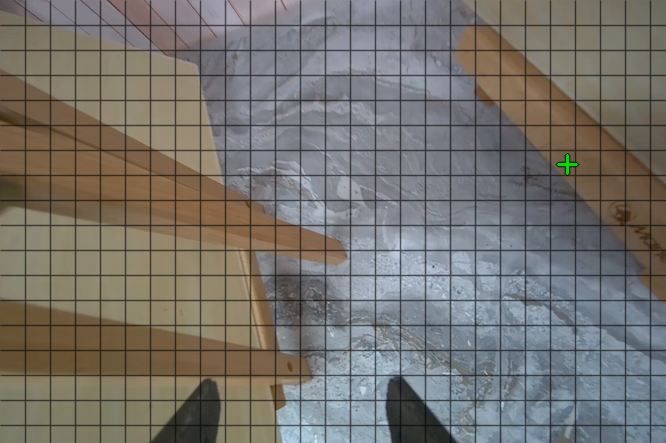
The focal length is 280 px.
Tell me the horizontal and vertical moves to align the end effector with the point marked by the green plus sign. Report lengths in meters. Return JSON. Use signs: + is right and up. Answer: {"right_m": 0.142, "up_m": 0.053}
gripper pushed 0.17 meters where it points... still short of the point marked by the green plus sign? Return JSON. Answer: {"estimate": false}
